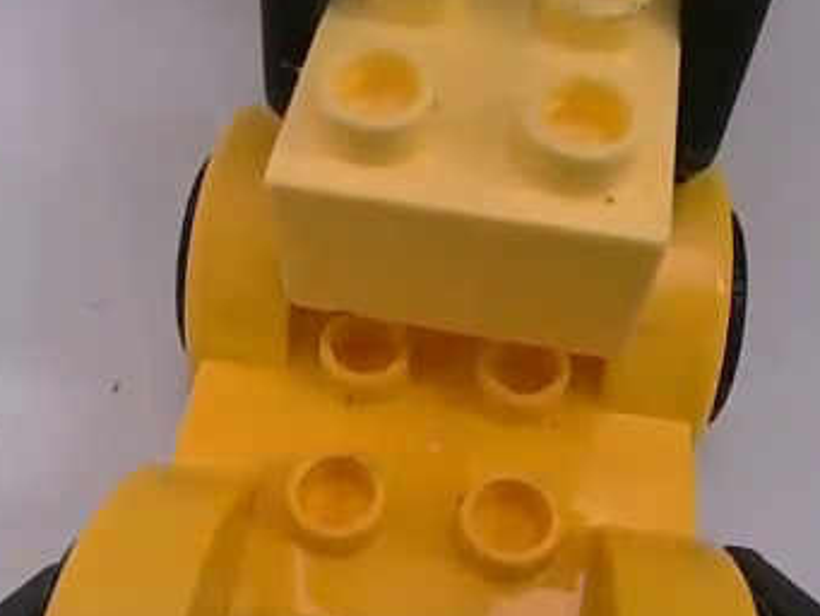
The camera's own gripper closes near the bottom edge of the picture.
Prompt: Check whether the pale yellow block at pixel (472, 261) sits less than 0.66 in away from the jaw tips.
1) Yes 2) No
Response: 2

